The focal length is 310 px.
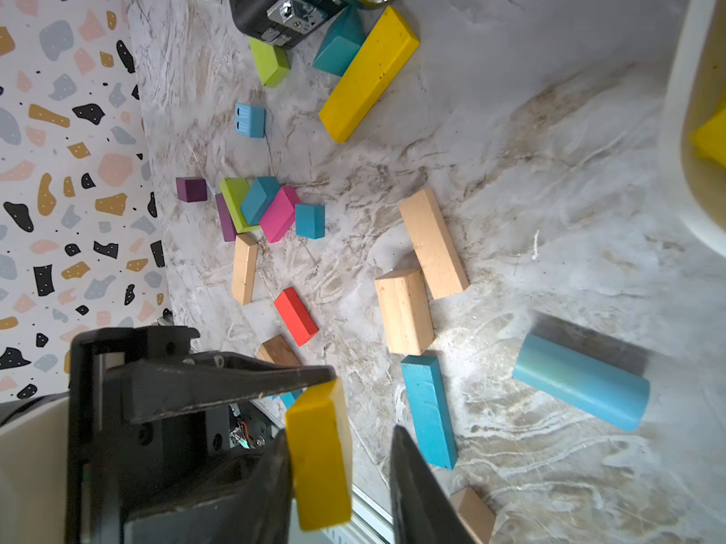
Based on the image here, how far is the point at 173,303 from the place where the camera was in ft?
1.982

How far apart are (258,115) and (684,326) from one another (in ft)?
1.191

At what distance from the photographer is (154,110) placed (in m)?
0.468

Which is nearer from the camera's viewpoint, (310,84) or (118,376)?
(118,376)

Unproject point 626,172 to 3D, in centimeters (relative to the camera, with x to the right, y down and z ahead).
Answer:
(13.9, -4.9, 17.2)

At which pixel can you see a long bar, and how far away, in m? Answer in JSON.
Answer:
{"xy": [368, 73], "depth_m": 0.227}

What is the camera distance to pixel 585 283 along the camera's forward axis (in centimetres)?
19.4

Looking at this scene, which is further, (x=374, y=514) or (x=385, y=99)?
(x=374, y=514)

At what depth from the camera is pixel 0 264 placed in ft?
1.512

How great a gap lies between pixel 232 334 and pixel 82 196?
1.245ft

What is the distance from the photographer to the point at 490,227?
0.714ft

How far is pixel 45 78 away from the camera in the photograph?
45.4 cm

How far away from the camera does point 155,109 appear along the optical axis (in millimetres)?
467

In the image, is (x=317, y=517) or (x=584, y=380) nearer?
(x=317, y=517)

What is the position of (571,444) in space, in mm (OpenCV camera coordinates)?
(142, 110, 220)

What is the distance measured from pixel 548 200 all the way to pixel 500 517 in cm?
24.4

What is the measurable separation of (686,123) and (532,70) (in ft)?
0.314

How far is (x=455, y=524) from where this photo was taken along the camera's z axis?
0.203ft
